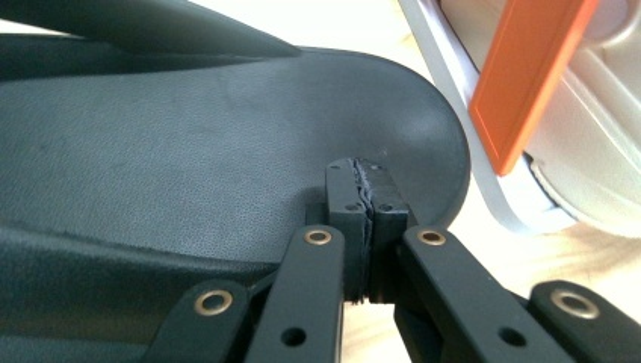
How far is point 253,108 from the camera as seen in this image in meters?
0.13

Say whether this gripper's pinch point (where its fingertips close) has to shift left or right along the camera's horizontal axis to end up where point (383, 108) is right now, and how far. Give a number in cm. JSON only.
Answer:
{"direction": "right", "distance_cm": 2.0}

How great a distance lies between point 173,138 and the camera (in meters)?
0.11

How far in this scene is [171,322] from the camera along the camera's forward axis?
0.176ft

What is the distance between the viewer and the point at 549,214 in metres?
0.16

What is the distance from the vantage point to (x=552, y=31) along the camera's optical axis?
0.12 m

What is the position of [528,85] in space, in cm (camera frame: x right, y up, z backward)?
(8.4, 3.9, -13.2)

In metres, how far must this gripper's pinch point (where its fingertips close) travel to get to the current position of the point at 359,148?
0.03

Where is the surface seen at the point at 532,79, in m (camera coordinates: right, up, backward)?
(0.084, 0.041, -0.130)

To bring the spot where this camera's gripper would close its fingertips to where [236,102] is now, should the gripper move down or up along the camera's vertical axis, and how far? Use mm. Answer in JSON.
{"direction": "up", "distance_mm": 33}

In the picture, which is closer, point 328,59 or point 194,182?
point 194,182

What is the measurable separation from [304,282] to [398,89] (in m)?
0.13

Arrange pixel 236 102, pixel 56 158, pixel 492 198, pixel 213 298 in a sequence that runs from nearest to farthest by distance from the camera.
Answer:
pixel 213 298, pixel 56 158, pixel 236 102, pixel 492 198

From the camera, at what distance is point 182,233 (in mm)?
97

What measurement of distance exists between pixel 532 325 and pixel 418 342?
24mm

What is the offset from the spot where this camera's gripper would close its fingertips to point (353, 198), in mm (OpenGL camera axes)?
(-1, -3, 23)

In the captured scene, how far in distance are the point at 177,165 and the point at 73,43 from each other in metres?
0.05

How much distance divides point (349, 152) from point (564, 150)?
99 mm

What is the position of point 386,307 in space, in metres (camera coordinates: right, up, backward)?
(0.026, -0.050, -0.129)

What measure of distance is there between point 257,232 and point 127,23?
8.2cm

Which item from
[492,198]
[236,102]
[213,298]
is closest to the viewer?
[213,298]

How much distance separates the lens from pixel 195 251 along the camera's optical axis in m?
0.10

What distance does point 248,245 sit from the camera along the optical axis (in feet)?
0.33

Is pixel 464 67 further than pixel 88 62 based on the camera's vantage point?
Yes

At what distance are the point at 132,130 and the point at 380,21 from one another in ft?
0.47

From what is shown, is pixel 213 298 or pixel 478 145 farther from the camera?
pixel 478 145

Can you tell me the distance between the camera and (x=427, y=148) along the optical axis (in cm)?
15.2
